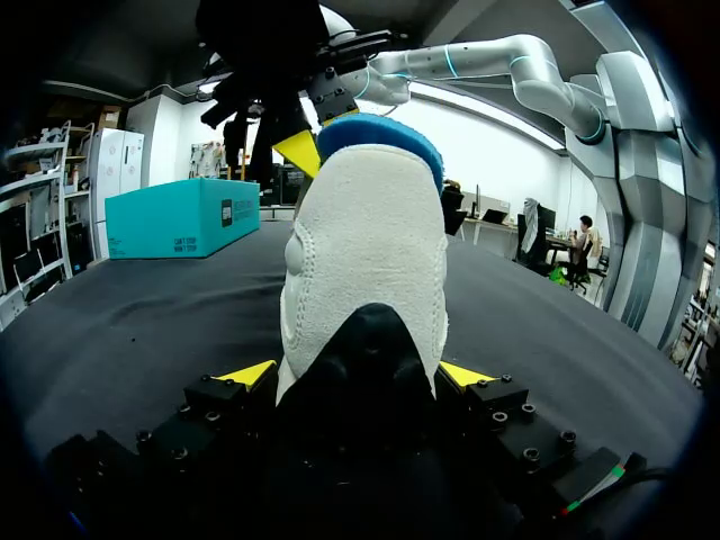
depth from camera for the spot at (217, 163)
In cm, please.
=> Maybe 271.0 cm.
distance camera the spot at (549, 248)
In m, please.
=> Somewhere near 2.358 m.
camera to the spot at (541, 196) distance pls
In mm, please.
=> Roughly 3300 mm.
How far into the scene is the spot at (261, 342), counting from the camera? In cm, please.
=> The depth is 16.0 cm.
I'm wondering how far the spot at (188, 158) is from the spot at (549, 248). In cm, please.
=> Straight line: 527.0 cm.
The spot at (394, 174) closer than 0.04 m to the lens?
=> no
